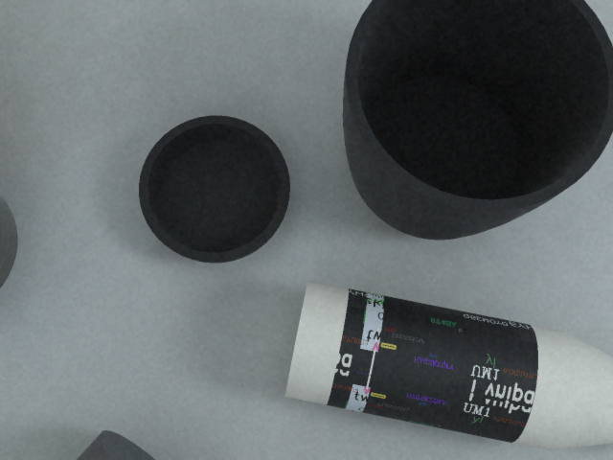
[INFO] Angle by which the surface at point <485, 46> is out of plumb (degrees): 6°
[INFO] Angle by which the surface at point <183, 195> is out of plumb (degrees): 90°
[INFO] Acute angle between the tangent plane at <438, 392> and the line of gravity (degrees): 63°
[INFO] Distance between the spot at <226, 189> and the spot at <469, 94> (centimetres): 10.9 cm
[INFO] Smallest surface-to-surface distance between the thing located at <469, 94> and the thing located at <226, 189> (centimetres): 2.3 cm
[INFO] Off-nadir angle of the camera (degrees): 12°
